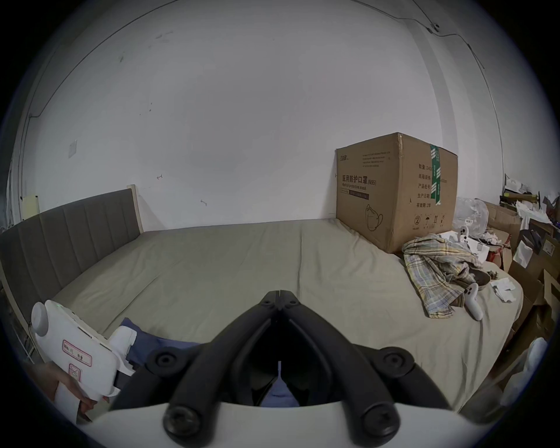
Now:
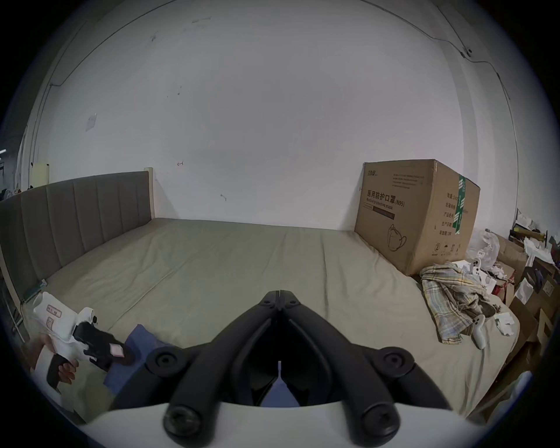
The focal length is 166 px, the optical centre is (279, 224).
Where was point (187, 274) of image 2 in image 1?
[172, 276]
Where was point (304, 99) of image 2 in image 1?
[268, 96]
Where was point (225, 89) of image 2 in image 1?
[192, 100]
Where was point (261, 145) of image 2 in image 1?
[232, 147]
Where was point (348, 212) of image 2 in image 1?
[326, 200]
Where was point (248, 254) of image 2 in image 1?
[228, 252]
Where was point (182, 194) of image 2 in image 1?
[165, 206]
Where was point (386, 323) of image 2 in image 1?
[363, 301]
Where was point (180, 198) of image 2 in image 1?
[163, 210]
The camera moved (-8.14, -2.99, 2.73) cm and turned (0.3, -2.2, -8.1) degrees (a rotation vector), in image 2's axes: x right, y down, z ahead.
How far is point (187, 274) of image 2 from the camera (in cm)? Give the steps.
In image 1: (172, 276)
Lens distortion: too large to triangulate
Depth by eye: about 47.3 cm
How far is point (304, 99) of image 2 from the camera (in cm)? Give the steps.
In image 1: (268, 96)
Lens distortion: too large to triangulate
Depth by eye: about 85.8 cm
